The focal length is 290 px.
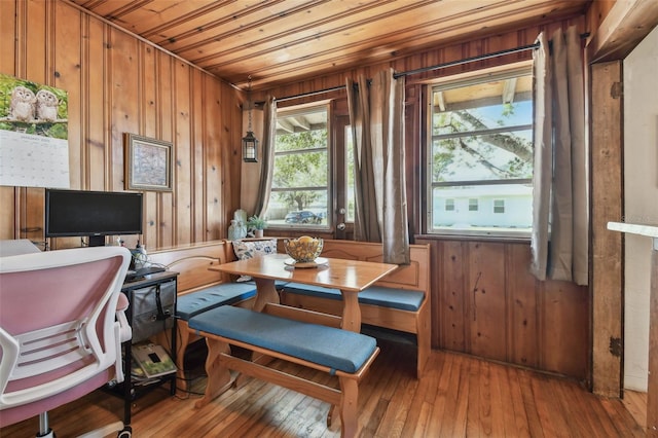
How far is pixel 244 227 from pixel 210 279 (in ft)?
2.27

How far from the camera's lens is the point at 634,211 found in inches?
74.5

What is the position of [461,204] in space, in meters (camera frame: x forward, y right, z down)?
(2.61, 1.17, -0.13)

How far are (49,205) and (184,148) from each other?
4.23ft

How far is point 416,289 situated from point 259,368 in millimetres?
1431

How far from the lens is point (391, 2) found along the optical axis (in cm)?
206

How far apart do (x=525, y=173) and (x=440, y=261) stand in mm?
989

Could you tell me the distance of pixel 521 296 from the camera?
7.65ft

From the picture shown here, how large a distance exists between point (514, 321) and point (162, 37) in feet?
12.2

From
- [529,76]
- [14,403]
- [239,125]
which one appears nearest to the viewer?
[14,403]

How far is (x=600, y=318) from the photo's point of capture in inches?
77.2

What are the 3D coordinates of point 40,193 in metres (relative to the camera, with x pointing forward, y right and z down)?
(1.91, -1.88, -0.16)

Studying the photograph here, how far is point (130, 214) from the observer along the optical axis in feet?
6.84

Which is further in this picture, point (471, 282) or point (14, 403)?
point (471, 282)

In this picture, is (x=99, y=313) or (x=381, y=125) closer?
(x=99, y=313)

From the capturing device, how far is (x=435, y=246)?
2621 mm

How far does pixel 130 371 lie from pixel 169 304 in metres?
0.41

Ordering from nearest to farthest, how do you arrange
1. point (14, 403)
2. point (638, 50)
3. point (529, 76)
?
point (14, 403) → point (638, 50) → point (529, 76)

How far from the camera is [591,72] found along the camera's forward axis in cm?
198

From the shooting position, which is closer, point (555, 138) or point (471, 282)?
point (555, 138)

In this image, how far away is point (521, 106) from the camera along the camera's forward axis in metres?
2.40

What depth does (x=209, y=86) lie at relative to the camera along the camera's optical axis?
3.09m

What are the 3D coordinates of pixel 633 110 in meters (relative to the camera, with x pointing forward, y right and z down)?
(1.88, 1.96, -0.70)
